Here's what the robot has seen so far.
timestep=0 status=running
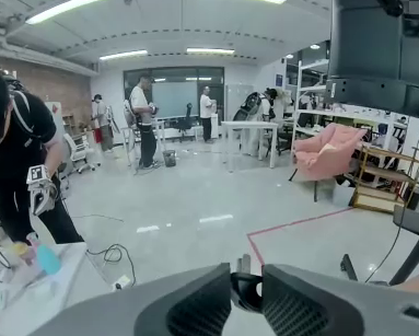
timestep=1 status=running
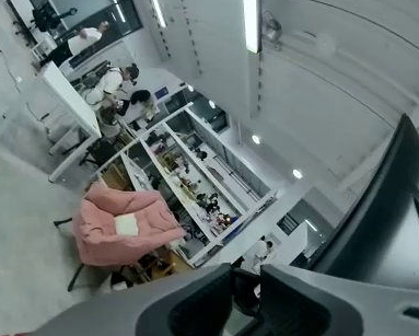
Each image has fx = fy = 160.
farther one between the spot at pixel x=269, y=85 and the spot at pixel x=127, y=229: the spot at pixel x=269, y=85
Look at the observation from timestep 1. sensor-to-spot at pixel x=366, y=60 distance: 91 cm
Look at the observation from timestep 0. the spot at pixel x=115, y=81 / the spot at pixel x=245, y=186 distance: 557 cm
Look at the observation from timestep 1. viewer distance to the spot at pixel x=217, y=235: 180 cm
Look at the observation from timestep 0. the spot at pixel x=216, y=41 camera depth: 388 cm
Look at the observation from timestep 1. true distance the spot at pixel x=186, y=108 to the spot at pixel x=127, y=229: 202 cm
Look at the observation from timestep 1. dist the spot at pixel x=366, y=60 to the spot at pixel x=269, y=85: 142 cm
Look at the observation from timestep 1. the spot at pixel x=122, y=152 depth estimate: 259 cm
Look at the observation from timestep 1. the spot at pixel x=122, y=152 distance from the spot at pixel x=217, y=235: 195 cm
